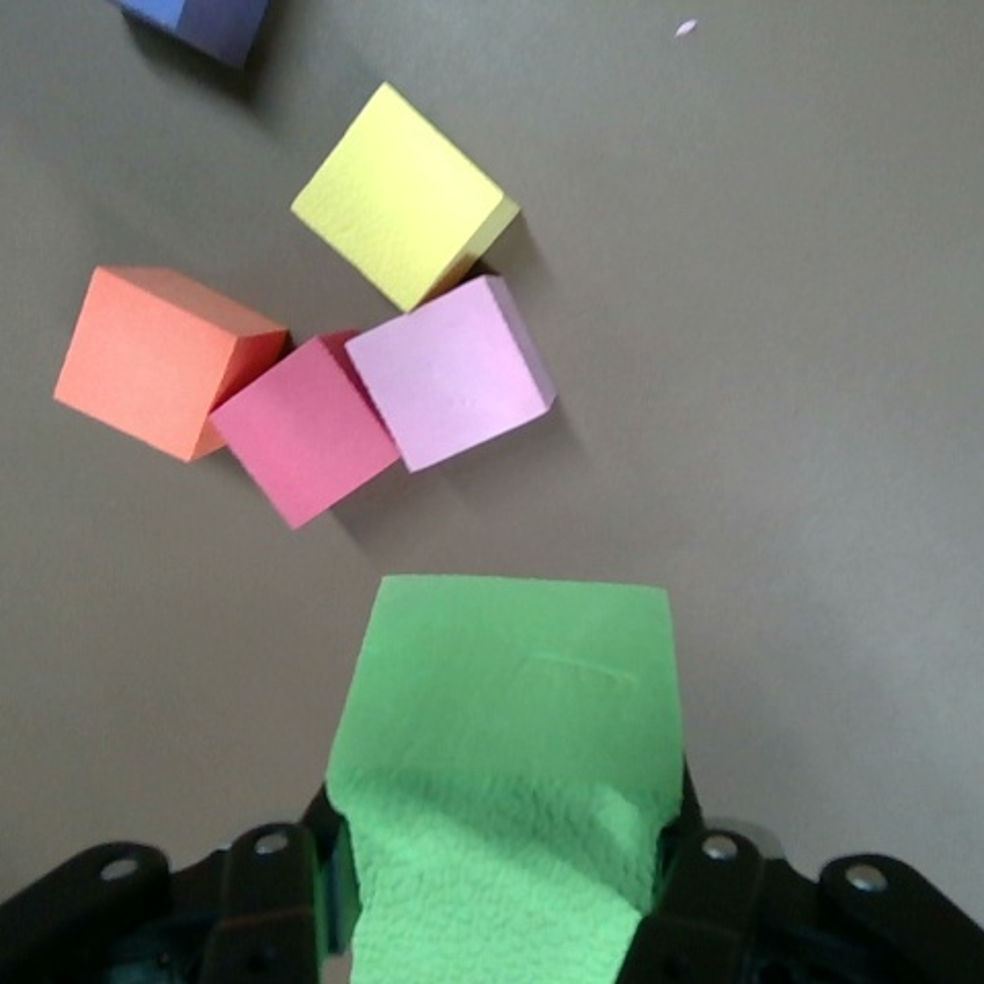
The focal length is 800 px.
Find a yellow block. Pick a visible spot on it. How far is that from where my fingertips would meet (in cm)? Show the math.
Where the fingertips would meet: at (516, 801), depth ≈ 16.4 cm
Yellow block: at (402, 195), depth ≈ 30.0 cm
Forward = object depth − fingertip depth = 30.0 − 16.4 = 13.6 cm
Right of the fingertips ≈ -5.2 cm
Down from the fingertips ≈ -17.8 cm
Total distance = √(forward² + right² + down²) = √(13.6² + (-5.2)² + (-17.8)²) = 23.0 cm
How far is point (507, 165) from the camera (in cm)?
35.5
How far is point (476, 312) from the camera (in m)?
0.314
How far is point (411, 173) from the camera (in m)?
0.298
